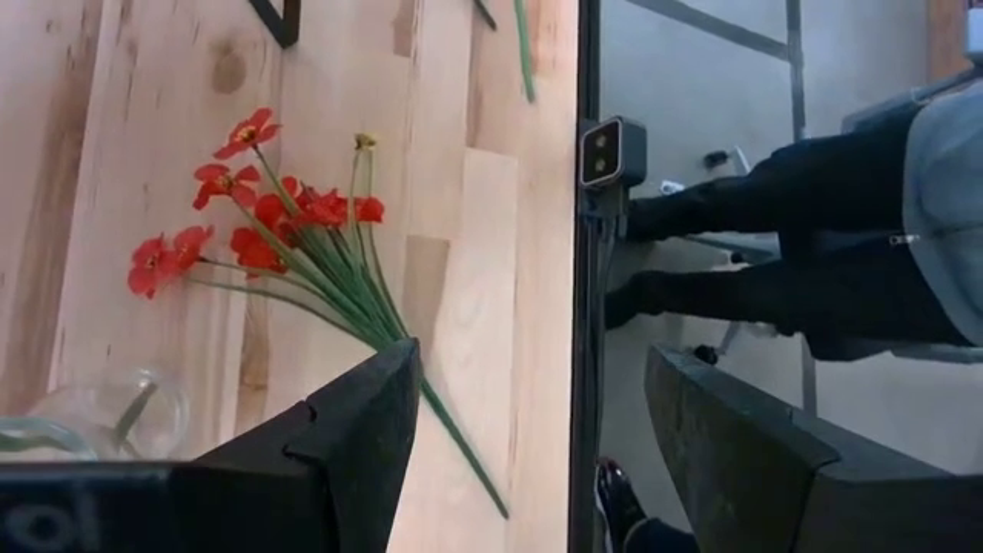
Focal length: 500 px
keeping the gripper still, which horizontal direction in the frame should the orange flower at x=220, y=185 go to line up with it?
right

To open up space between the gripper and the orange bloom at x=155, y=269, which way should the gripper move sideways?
right

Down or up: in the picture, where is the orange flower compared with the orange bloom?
up

